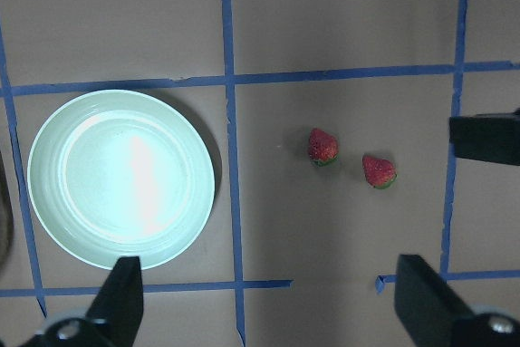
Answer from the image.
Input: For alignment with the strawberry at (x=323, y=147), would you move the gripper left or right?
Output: Right.
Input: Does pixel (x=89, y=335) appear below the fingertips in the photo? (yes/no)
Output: Yes.
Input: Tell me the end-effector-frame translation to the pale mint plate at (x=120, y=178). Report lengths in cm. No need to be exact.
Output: Left by 15 cm, down by 4 cm, forward by 30 cm.
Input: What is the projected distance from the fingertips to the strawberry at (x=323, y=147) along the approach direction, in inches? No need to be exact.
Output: 11 in.
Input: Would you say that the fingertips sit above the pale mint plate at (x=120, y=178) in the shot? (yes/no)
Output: No.
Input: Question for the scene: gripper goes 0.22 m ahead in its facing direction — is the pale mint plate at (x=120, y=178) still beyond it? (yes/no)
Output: Yes.
